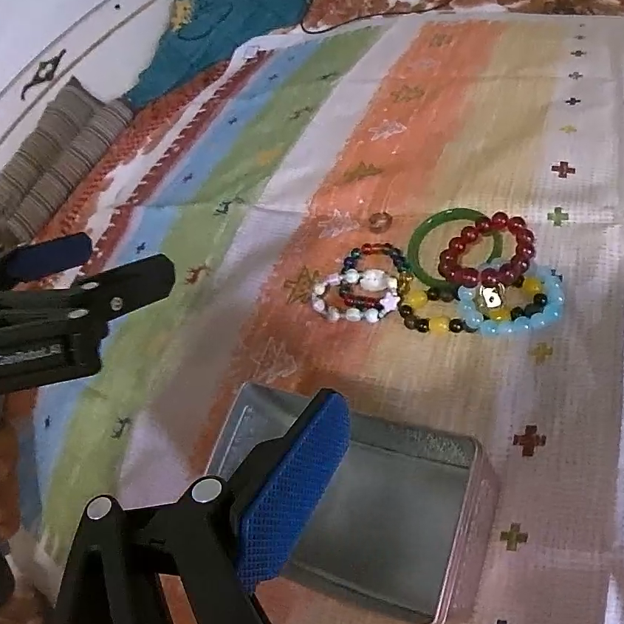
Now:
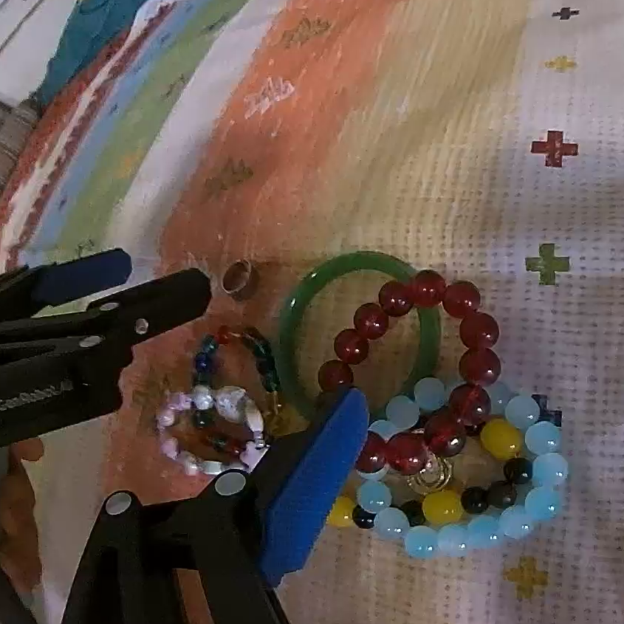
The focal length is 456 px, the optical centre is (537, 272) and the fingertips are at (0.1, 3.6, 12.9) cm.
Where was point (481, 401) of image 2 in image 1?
[523, 269]
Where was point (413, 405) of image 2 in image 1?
[489, 267]
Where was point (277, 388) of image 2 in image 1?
[406, 270]
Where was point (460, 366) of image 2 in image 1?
[515, 249]
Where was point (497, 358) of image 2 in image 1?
[533, 250]
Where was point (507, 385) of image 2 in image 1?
[536, 263]
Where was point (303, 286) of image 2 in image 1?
[423, 225]
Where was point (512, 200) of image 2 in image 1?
[541, 189]
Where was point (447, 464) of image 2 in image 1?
[504, 295]
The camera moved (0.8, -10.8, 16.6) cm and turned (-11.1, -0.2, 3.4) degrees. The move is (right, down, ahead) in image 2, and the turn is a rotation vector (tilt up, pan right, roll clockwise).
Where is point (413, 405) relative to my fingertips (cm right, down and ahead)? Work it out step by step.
In image 1: (489, 267)
Lens distortion: small
Corrected for the turn = (489, 267) rotated by (11.1, 0.2, -3.4) degrees = (487, 180)
Disparity in y = 180 - 405 = -225 px
Pixels from centre = 180 - 272 = -92 px
Depth = (focal length × move down - pixels from centre × move ahead) / disparity = (456 × (-10.8) - (-92) × 16.6) / (-225) = (-4924.8 - (-1527.2)) / (-225) = -3397.6 / (-225) = 15.1 cm
Right of the camera ≈ -4.4 cm
Down from the camera ≈ 4.7 cm
From the fingertips = (right, down, depth) - fingertips = (-4.4, 4.7, 15.1) - (0.1, 3.6, 12.9) = (-4.5, 1.1, 2.2) cm
Between the fingers? no
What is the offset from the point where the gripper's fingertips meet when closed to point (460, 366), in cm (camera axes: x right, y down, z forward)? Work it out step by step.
In image 1: (515, 249)
Lens distortion: small
Corrected for the turn = (515, 249) rotated by (11.1, 0.2, -3.4) degrees = (512, 160)
Disparity in y = 160 - 366 = -206 px
Pixels from centre = 160 - 272 = -112 px
Depth = (focal length × move down - pixels from centre × move ahead) / disparity = (456 × (-10.8) - (-112) × 16.6) / (-206) = (-4924.8 - (-1859.2)) / (-206) = -3065.6 / (-206) = 14.9 cm
Right of the camera ≈ -2.6 cm
Down from the camera ≈ 3.2 cm
From the fingertips = (right, down, depth) - fingertips = (-2.6, 3.2, 14.9) - (0.1, 3.6, 12.9) = (-2.7, -0.4, 2.0) cm
Between the fingers? no
